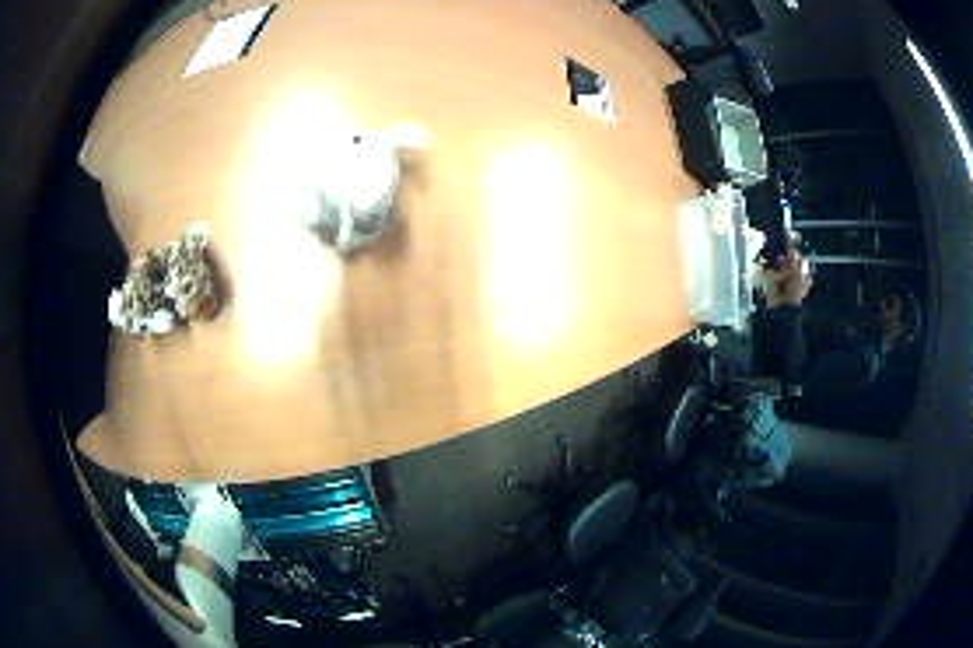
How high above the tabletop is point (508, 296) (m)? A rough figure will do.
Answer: approx. 0.00 metres
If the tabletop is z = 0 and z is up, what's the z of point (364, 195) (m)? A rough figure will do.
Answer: approx. 0.10 metres
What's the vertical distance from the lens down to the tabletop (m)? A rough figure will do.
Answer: approx. 0.36 metres
